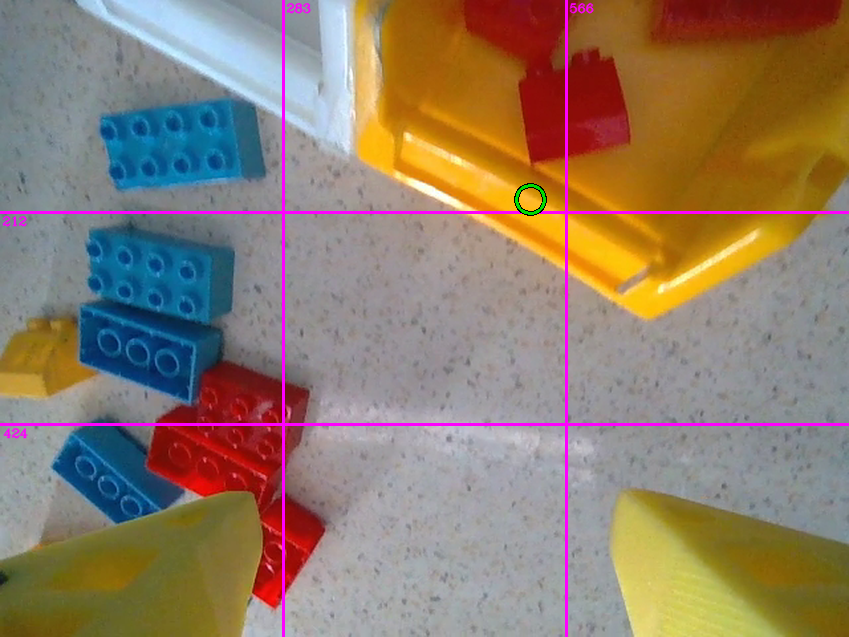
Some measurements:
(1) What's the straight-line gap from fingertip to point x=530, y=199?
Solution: 10.9 cm
